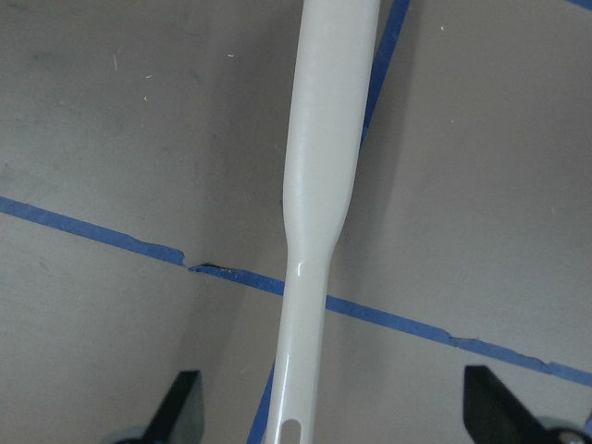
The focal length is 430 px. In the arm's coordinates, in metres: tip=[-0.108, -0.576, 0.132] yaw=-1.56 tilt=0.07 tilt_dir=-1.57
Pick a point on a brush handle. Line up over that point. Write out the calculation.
Brush handle: pixel (338, 30)
Going straight down, the gripper lands at: (313, 319)
Gap right in the image: about 0.017 m
Gap up in the image: about 0.148 m
Image right, in the arm's axes = (cos(yaw), sin(yaw)) = (cos(-1.56), sin(-1.56)) = (0.011, -1.000)
Image up, in the arm's axes = (-sin(yaw), cos(yaw)) = (1.000, 0.011)
Move = gap right * image right + gap up * image up = 0.017 * (0.011, -1.000) + 0.148 * (1.000, 0.011) = (0.148, -0.015) m
Target = tip + move = (-0.108, -0.576) + (0.148, -0.015) = (0.040, -0.591) m
Length of the move = sqrt(0.148^2 + (-0.015)^2) = 0.149 m
Lined up before the move (within 0.02 m)? 0.149 >= 0.02, so no
